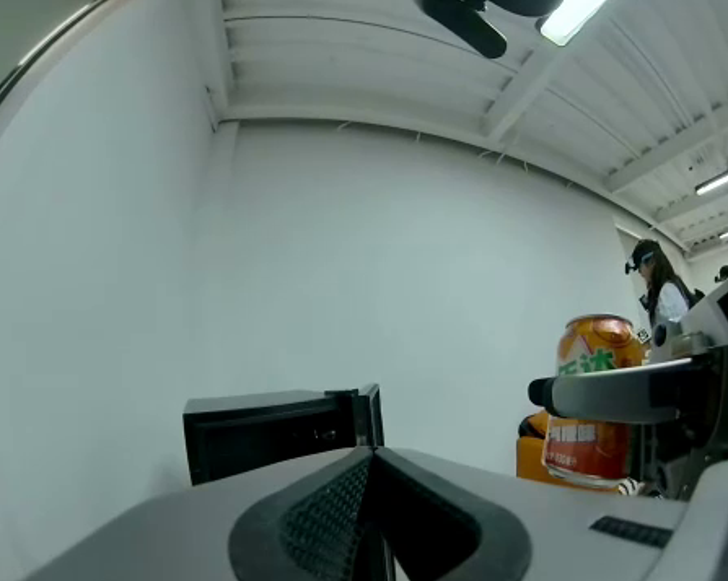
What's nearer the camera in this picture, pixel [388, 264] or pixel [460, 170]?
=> Pixel [388, 264].
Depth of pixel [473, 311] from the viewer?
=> Roughly 1.43 m.
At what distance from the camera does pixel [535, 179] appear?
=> Roughly 1.91 m.
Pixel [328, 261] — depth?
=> Roughly 1.34 m.
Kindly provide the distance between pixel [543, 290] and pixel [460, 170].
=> Roughly 1.09 m.
